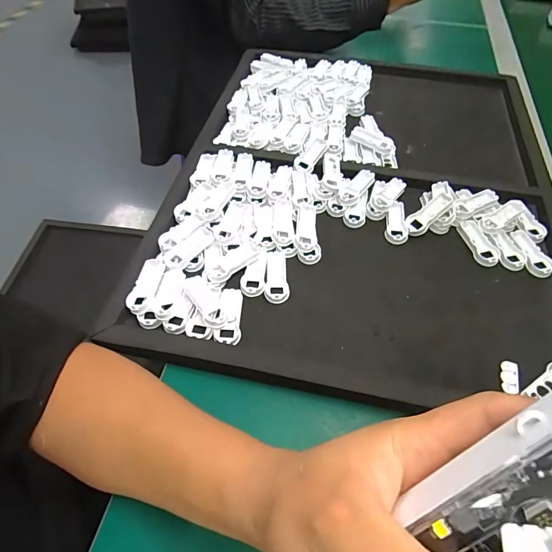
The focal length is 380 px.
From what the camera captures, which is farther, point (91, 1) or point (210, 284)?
point (91, 1)

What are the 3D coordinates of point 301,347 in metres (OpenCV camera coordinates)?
(0.022, 0.060, 0.327)

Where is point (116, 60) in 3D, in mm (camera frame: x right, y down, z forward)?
(-807, -1091, 1944)

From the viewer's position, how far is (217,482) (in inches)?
7.85

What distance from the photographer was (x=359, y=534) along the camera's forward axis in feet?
0.44

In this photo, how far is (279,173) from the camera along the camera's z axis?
17.74 inches

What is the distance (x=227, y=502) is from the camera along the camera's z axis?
193 millimetres

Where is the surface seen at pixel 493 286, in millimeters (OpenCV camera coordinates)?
(212, 10, 374)

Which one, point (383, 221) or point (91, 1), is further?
point (91, 1)

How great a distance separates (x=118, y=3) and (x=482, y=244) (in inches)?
89.35

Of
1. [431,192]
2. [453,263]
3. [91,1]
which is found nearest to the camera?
[453,263]

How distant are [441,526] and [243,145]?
44.4 cm

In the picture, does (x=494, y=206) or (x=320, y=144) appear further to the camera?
(x=320, y=144)

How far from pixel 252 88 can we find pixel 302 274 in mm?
325

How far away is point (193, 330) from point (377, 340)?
0.537 feet

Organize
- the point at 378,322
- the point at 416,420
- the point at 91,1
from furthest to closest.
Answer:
the point at 91,1 → the point at 378,322 → the point at 416,420

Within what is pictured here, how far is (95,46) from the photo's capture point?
1959 millimetres

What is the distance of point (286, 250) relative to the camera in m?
0.39

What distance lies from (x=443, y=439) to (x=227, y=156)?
0.40 metres

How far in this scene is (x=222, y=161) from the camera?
1.526 feet

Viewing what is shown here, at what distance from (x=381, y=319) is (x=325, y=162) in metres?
0.20

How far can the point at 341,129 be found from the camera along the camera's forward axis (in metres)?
0.50

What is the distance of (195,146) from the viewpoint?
47.7 cm
